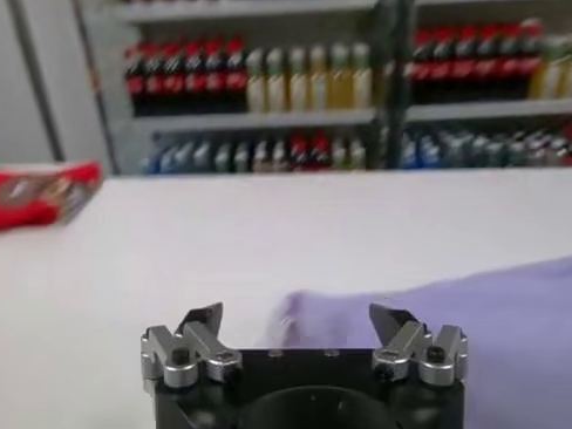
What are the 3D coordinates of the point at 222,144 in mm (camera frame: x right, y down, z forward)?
(-259, -281, 1560)

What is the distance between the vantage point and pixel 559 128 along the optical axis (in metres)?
1.479

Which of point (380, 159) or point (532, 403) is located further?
point (380, 159)

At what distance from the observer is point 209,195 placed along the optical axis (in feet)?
1.864

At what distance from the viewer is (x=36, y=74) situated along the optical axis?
186.1 centimetres

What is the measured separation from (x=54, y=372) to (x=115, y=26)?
1347 mm

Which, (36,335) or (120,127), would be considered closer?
(36,335)

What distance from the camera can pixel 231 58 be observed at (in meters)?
1.292

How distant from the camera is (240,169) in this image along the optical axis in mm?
1434

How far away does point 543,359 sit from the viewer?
27.9cm

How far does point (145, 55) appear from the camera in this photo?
1.301m

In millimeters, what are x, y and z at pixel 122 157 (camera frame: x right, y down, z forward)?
(-592, -206, 1379)

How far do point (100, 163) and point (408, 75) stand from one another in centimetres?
165.1

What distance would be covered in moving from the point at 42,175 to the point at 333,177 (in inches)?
17.68

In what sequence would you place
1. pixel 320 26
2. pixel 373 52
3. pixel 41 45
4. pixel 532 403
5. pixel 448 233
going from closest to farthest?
pixel 532 403
pixel 448 233
pixel 373 52
pixel 320 26
pixel 41 45

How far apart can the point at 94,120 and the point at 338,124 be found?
1276mm

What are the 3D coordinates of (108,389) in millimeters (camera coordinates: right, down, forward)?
(-130, 128, 275)

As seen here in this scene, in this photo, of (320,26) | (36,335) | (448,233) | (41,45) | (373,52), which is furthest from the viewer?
(41,45)

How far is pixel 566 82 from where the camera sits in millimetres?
1312

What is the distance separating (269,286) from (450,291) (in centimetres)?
16.8

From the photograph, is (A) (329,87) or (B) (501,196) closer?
(B) (501,196)

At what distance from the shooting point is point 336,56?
51.31 inches

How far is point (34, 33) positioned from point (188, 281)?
2005 mm
